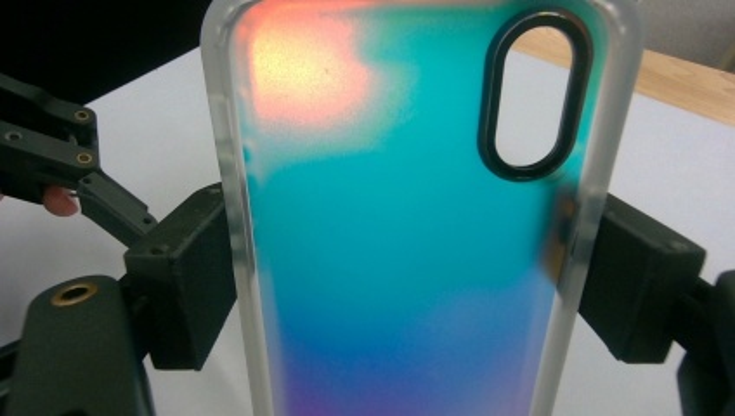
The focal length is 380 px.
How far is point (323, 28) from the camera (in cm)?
6.0
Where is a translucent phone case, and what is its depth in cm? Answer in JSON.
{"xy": [408, 227], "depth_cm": 7.3}
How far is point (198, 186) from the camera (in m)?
0.307
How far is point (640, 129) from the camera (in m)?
0.282
